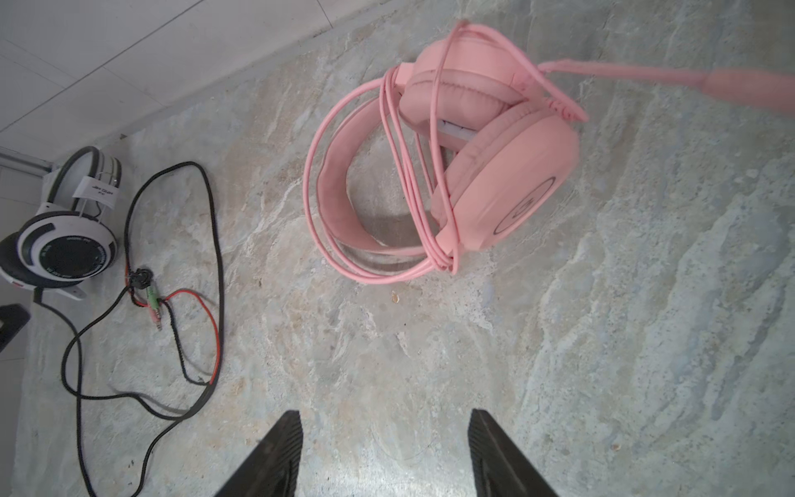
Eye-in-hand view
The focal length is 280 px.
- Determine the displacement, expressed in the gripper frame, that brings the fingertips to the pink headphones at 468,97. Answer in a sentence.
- In the gripper's frame, the offset from the fingertips to the pink headphones at 468,97 is 57 millimetres to the right, 98 millimetres up and 145 millimetres forward.
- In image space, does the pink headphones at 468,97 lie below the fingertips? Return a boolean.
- False.
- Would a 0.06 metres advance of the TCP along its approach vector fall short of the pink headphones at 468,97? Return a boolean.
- true
